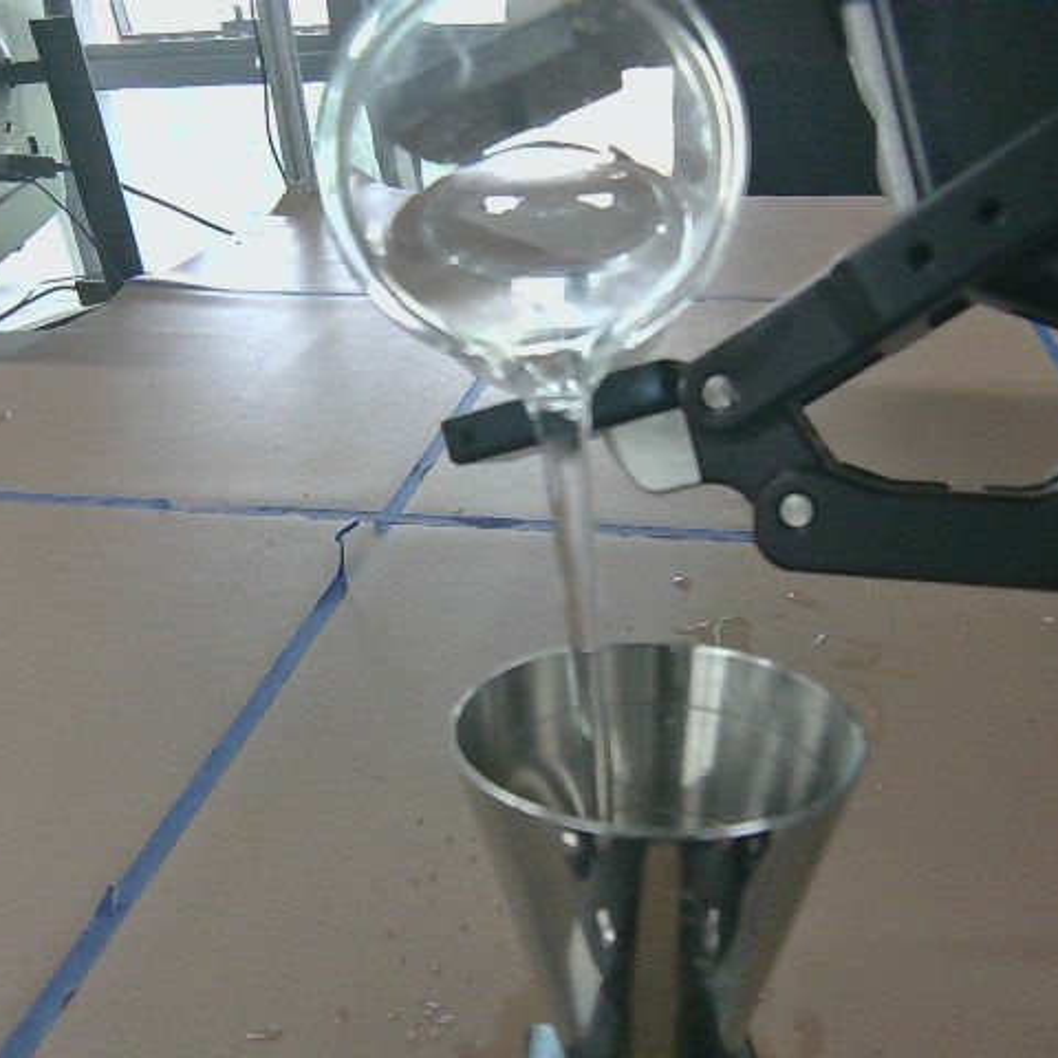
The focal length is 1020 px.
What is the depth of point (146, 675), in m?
0.445
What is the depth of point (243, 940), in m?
0.322
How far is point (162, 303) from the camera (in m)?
0.932
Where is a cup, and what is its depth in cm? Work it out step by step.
Pixel: (655, 909)
Opposite edges: (490, 850), (821, 850)
Apparent size = 821 - 490 = 331 px
Real size: about 5.6 cm
Distance = focal length * real size / apparent size = 1020 * 5.6 / 331 = 17.3 cm
